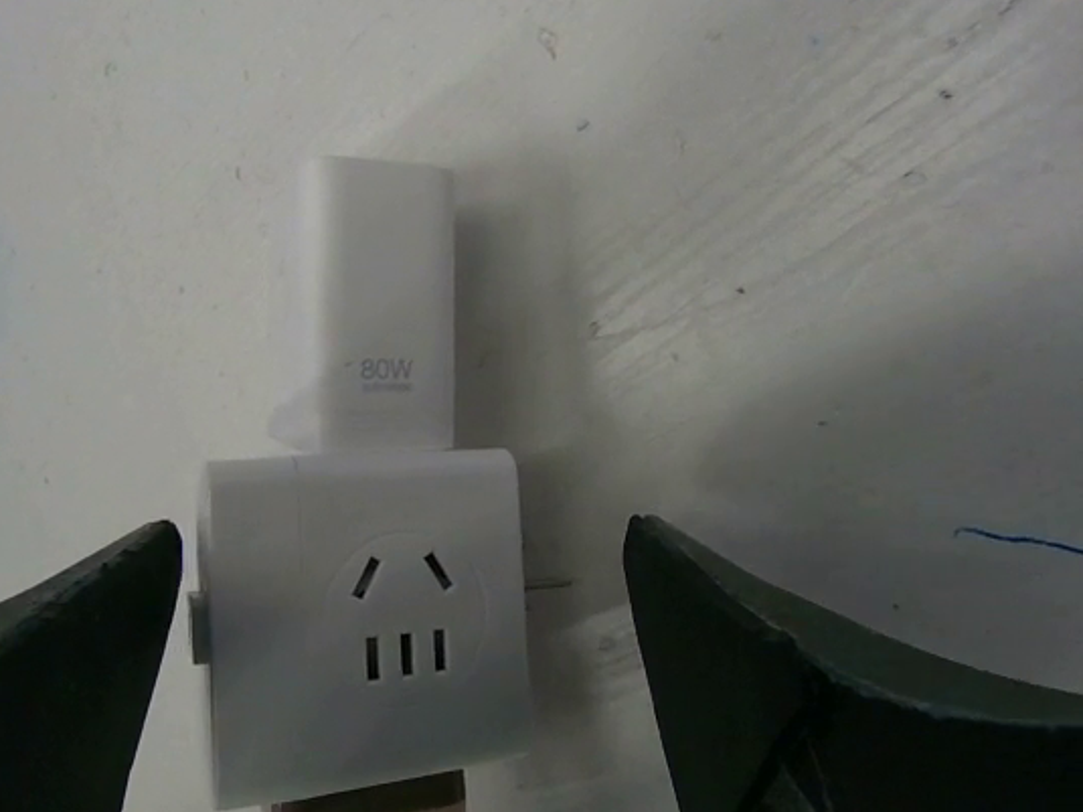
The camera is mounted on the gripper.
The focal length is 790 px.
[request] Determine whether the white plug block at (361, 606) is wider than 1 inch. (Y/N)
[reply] Y
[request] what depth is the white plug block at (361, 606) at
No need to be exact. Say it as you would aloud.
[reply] Five inches
